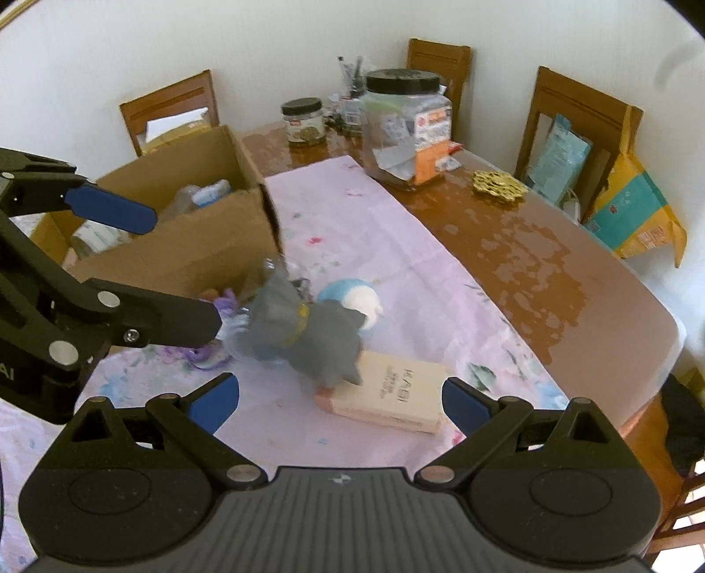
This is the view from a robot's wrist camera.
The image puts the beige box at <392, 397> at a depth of 19.0 centimeters.
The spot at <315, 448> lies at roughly 19.6 centimeters from the camera.
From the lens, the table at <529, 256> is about 29.4 centimeters away.
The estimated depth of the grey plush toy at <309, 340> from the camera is 17.7 centimeters.
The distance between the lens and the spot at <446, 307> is 25.9 centimeters.
